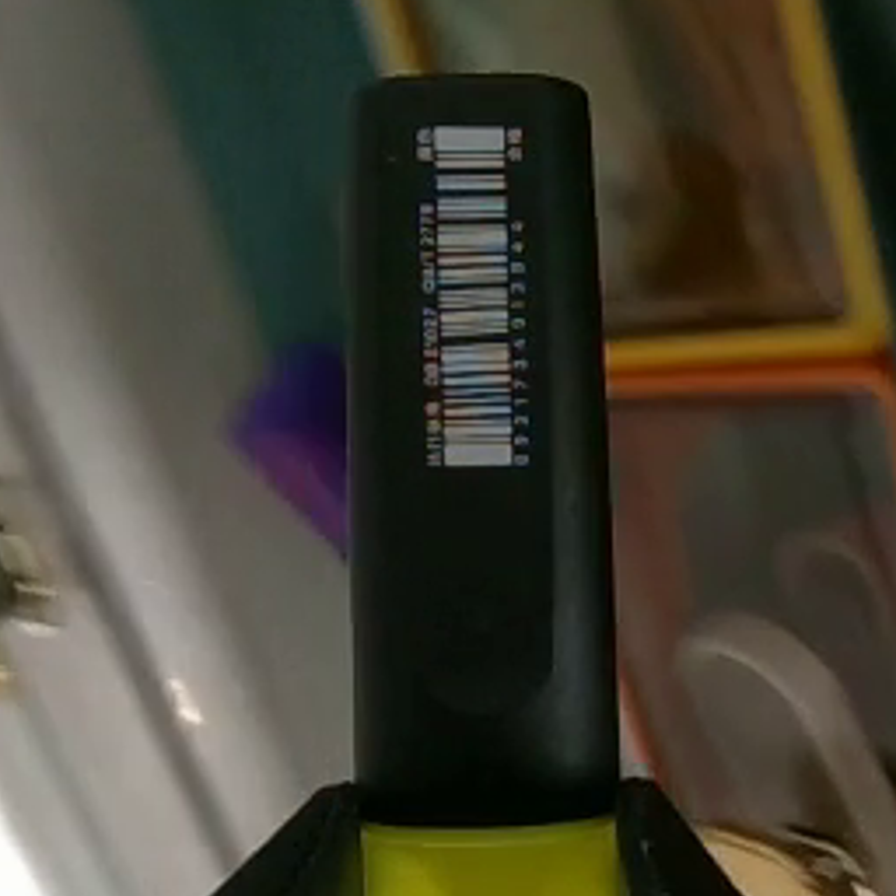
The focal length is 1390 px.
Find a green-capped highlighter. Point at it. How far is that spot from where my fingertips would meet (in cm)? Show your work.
Where the fingertips would meet: at (493, 812), depth ~ 14.9 cm
Green-capped highlighter: at (477, 341), depth ~ 13.2 cm
Forward = object depth - fingertip depth = 13.2 - 14.9 = -1.7 cm
Right of the fingertips ~ -0.1 cm
Down from the fingertips ~ -4.7 cm
Total distance = sqrt(forward**2 + right**2 + down**2) = sqrt((-1.7)**2 + (-0.1)**2 + (-4.7)**2) = 5.0 cm
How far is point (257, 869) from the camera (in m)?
0.12
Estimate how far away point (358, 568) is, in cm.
13.4
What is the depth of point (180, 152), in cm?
25.3
